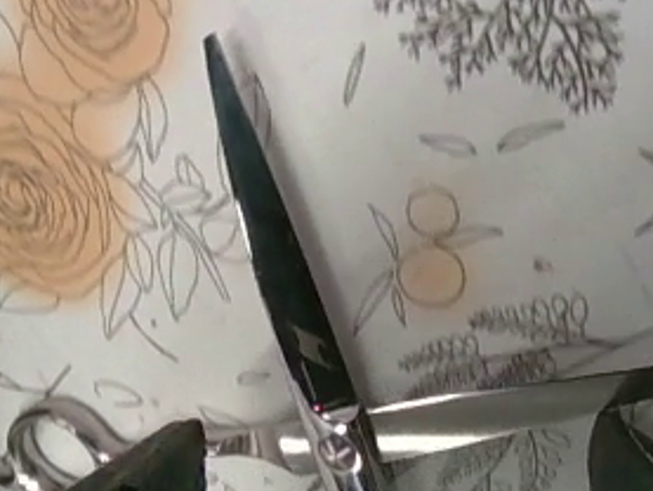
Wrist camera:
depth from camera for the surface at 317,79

13.9 centimetres

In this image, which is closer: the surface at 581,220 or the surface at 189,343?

the surface at 581,220

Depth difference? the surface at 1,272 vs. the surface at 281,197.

3.3 centimetres

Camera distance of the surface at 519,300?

14.1 centimetres

